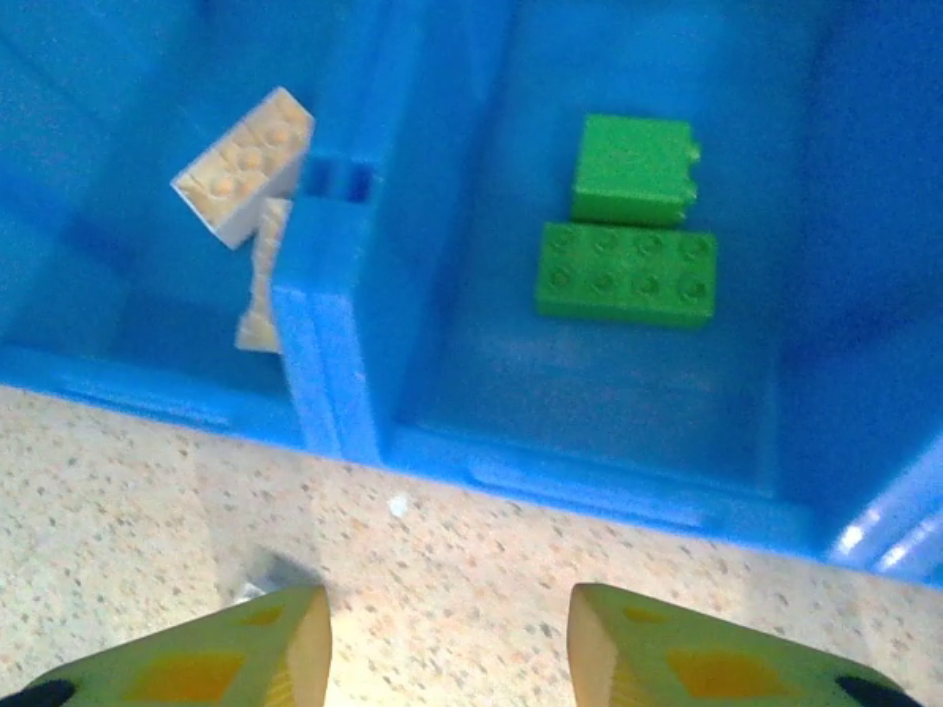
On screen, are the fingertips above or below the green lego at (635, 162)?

below

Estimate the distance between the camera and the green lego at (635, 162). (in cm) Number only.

22.3

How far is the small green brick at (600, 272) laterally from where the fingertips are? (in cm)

right by 5.7

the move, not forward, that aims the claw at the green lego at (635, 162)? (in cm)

right by 6.9, then up by 4.6

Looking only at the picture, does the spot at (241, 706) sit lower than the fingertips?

yes

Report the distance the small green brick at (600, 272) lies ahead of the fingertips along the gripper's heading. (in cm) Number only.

15.5

